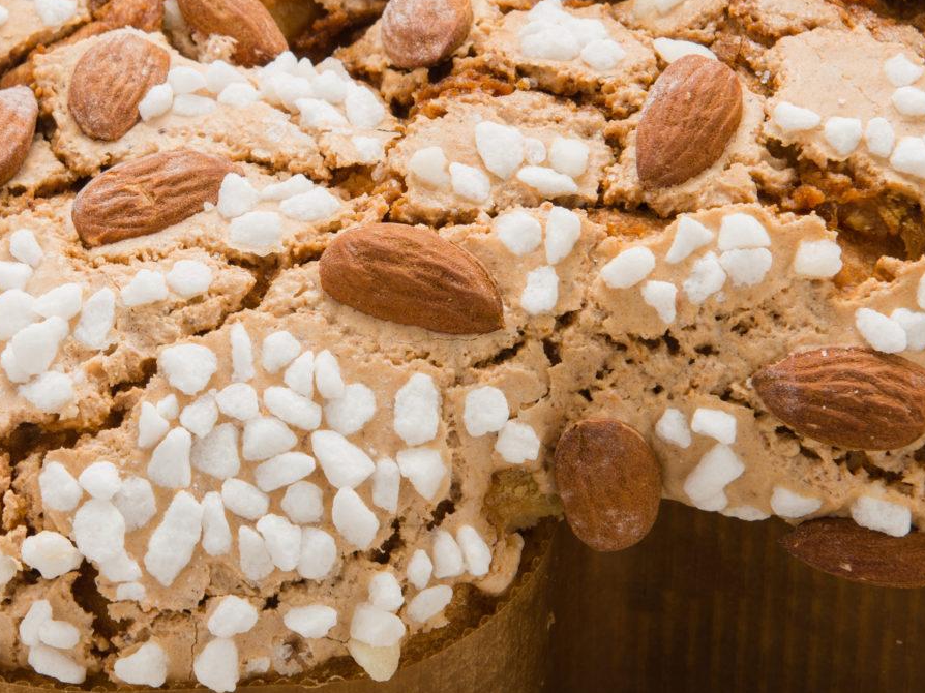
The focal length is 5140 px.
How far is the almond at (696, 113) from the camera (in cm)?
68.2
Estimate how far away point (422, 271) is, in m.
0.658
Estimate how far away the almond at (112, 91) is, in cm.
66.6
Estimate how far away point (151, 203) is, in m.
0.667
